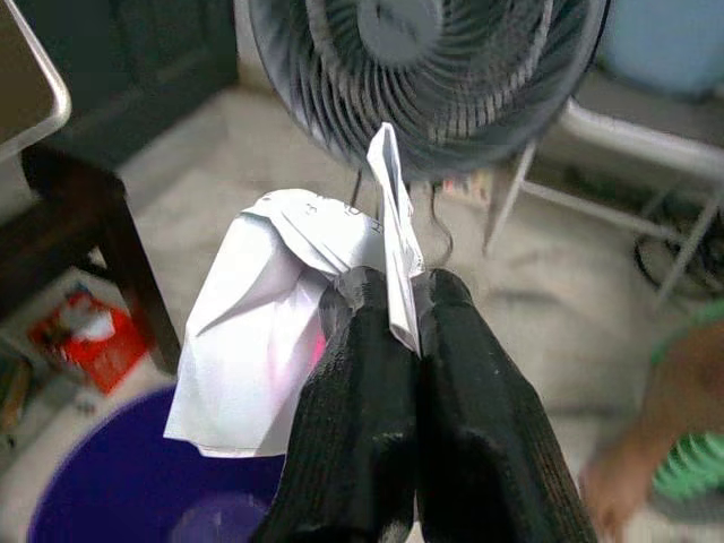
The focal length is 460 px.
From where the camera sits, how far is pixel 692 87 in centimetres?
93.3

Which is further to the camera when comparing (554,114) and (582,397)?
(582,397)

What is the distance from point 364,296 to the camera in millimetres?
78

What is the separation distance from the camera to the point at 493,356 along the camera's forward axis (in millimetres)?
65

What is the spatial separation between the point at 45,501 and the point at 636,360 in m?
1.01

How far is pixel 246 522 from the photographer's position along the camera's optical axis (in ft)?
2.29

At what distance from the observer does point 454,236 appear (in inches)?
44.76

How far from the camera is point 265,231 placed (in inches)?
4.27

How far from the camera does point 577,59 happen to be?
0.992 feet

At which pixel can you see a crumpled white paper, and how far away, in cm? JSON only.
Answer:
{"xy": [276, 329], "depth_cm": 10.9}

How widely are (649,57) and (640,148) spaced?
0.23 metres

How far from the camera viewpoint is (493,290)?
1034 millimetres

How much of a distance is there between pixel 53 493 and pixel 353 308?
506mm

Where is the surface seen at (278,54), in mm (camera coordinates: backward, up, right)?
(-374, 174, -68)

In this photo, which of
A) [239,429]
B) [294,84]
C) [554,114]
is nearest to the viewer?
[239,429]

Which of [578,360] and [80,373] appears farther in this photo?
[578,360]

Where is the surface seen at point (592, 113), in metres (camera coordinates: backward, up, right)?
(-0.849, 0.286, 0.425)

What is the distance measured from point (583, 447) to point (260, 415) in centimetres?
89.0
